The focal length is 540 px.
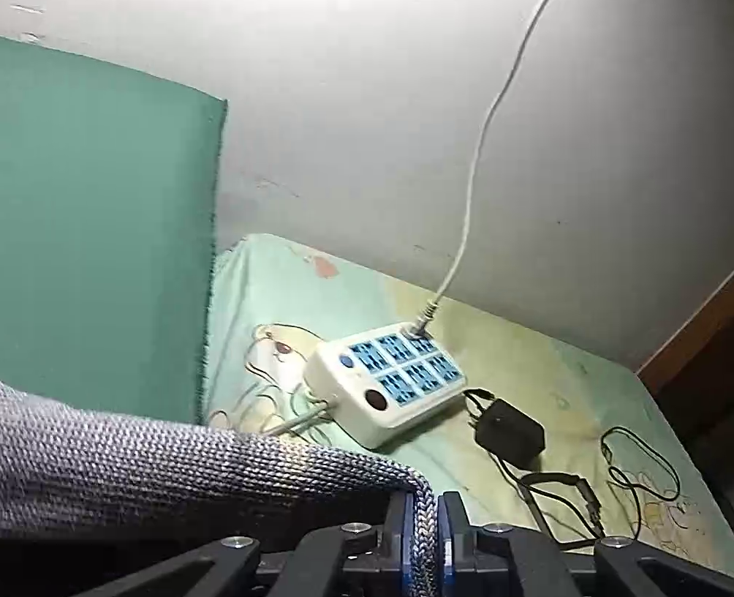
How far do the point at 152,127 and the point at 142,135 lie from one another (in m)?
0.023

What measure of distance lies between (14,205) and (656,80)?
70.9 centimetres

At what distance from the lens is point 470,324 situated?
2.359ft

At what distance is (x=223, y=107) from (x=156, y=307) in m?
0.320

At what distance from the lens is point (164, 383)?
9.05 inches

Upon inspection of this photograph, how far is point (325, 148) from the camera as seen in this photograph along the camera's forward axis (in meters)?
0.601

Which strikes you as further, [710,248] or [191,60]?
[710,248]

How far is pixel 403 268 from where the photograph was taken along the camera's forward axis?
72.9 centimetres

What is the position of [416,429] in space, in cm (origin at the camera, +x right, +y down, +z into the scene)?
(4.5, 12.1, 49.5)

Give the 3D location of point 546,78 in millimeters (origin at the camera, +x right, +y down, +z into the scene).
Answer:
(205, -269, 592)

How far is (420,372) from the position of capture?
50.8 cm

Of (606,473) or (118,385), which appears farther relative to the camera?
(606,473)

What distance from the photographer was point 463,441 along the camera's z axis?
1.687 feet

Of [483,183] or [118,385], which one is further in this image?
[483,183]

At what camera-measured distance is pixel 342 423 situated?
1.443 feet

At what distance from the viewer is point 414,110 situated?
0.592 metres

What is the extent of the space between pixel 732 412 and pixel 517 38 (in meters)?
1.077

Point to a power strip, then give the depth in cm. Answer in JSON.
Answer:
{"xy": [388, 385], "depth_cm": 47.1}
